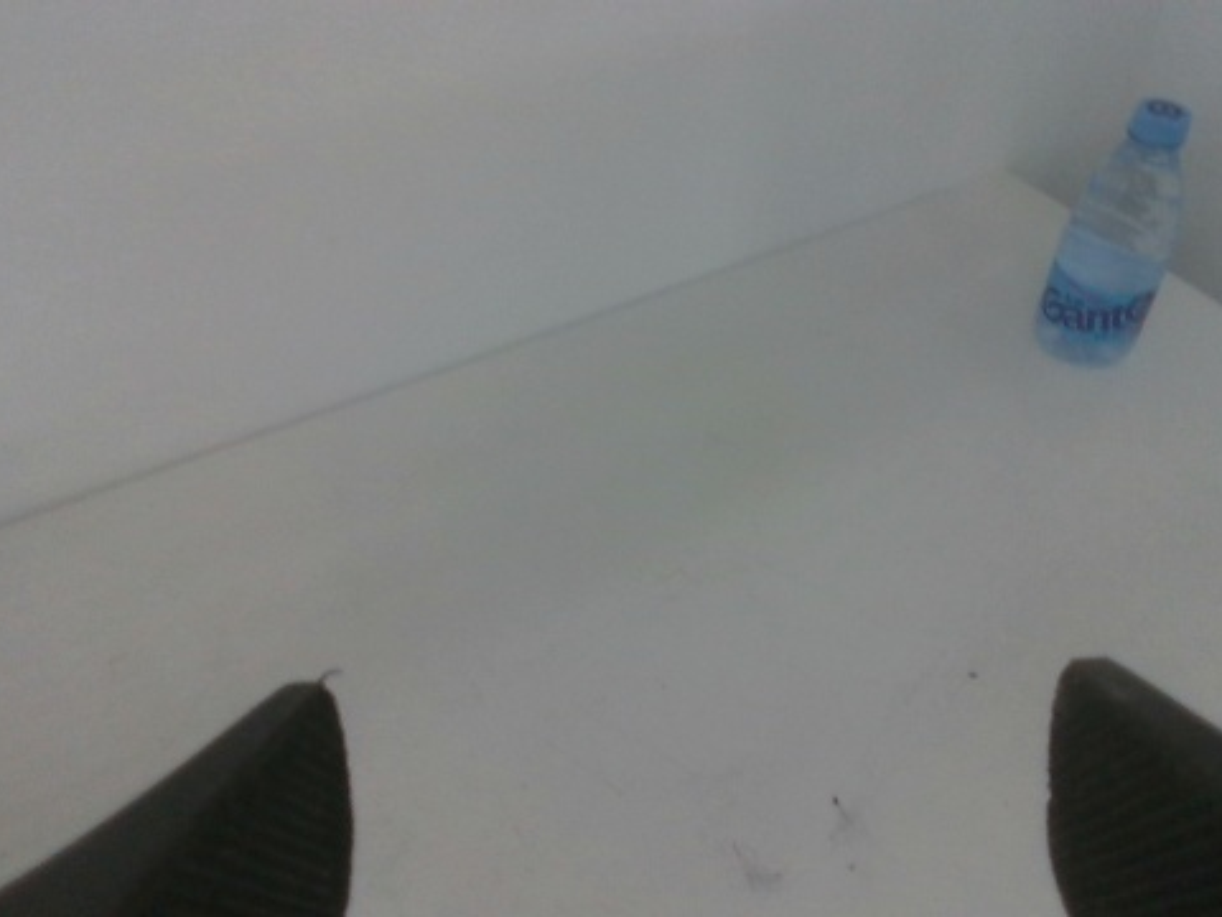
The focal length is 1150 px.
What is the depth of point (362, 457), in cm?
66.5
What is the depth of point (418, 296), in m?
0.673
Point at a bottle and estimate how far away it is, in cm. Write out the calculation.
Position in the image: (1113, 235)
Edges: (1076, 363), (1163, 100)
Span in pixels = √((1163 - 1076)² + (363 - 100)²) = 277 px
Physical span ≈ 16.5 cm
Depth = focal length × physical span / span in pixels = 1150 × 16.5 / 277 = 68.5 cm
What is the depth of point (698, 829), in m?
0.503
